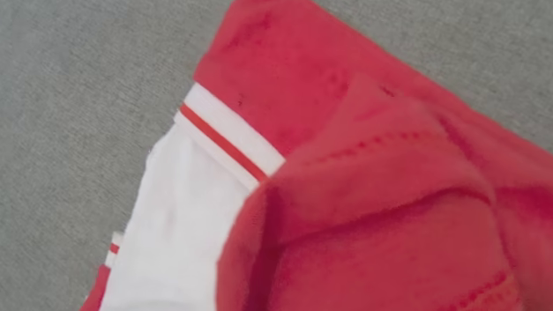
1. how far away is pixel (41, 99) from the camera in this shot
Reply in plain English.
From the viewpoint of this photo, pixel (41, 99) is 10.1 inches away.
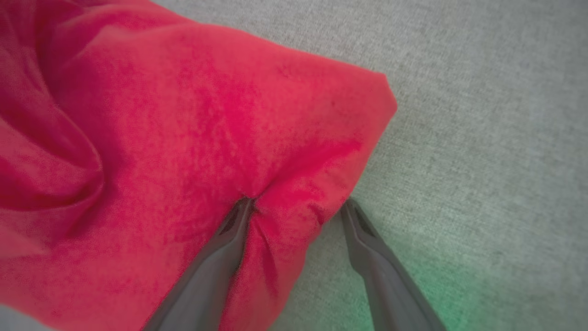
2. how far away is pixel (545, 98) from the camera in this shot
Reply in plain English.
From the viewpoint of this photo, pixel (545, 98) is 3.5 inches away.
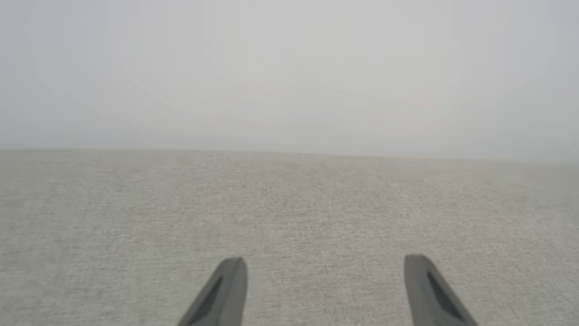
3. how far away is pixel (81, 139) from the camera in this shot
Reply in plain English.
From the viewpoint of this photo, pixel (81, 139) is 20.2 inches away.
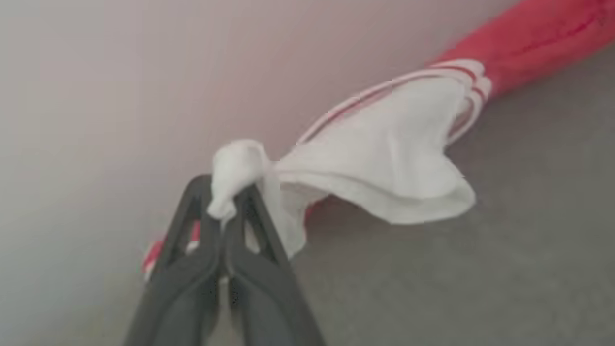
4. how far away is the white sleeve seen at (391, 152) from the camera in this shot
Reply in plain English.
From the viewpoint of this photo, the white sleeve seen at (391, 152) is 6.2 inches away.
